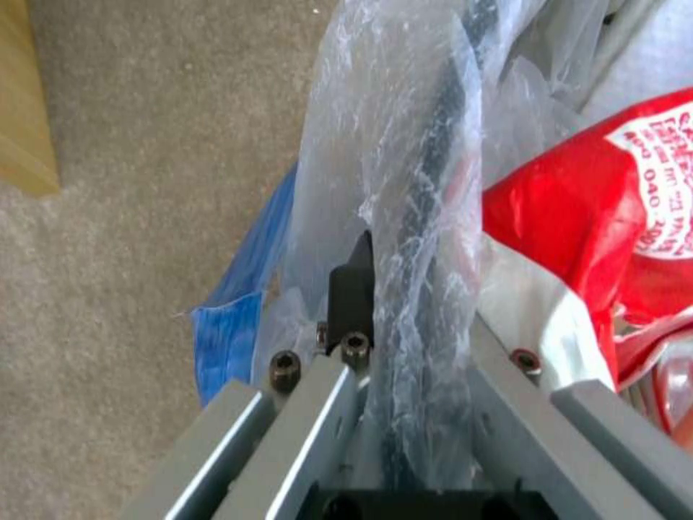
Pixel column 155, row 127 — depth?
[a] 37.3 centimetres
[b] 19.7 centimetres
[a]
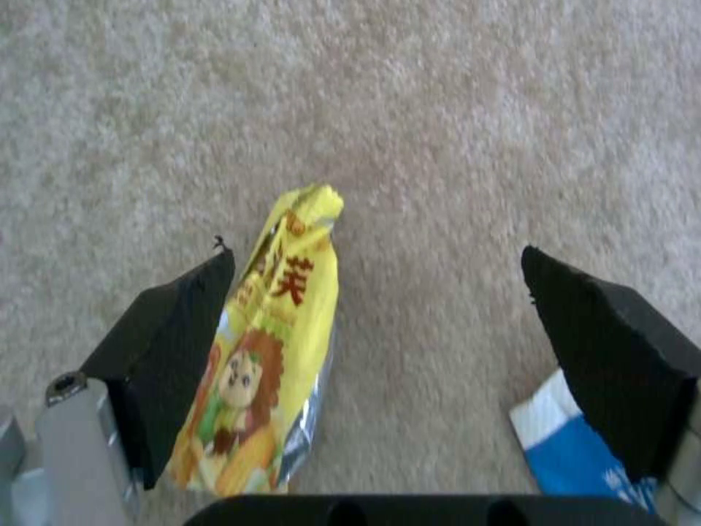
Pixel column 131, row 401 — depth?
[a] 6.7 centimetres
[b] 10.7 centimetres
[a]
